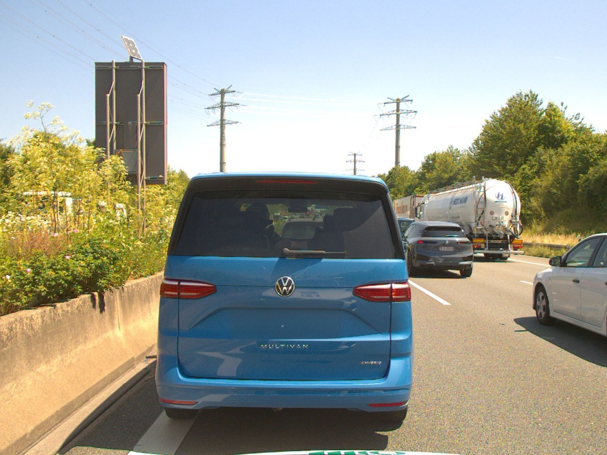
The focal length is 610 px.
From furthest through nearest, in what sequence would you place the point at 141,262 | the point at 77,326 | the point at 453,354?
the point at 141,262 → the point at 453,354 → the point at 77,326

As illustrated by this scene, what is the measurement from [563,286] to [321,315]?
20.3 feet

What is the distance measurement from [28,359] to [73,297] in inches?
43.9

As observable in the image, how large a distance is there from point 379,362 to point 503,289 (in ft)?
39.5

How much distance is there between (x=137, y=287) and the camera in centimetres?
752

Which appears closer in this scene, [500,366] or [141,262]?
[500,366]

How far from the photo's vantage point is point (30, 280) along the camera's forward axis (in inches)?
195

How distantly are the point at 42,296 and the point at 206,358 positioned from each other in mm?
1899

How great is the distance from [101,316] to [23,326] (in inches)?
62.4

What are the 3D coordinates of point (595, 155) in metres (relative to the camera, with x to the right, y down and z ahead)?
(22.43, -5.29, 46.38)

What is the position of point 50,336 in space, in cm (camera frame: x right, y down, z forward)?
(-205, 84, 505)

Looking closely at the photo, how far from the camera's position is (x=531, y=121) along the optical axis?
64696 millimetres

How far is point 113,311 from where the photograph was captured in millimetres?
6594

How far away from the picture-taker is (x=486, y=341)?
8.07m

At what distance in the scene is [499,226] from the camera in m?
28.2

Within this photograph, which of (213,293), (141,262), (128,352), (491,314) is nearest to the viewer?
(213,293)

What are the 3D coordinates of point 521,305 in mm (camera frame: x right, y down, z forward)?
(4364, 1478, 12104)

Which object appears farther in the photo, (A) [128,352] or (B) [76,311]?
(A) [128,352]

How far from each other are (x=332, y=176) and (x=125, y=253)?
3.72 m

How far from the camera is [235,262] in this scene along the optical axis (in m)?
4.08

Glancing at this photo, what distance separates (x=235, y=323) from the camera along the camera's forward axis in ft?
13.5

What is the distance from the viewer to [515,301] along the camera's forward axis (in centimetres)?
1267
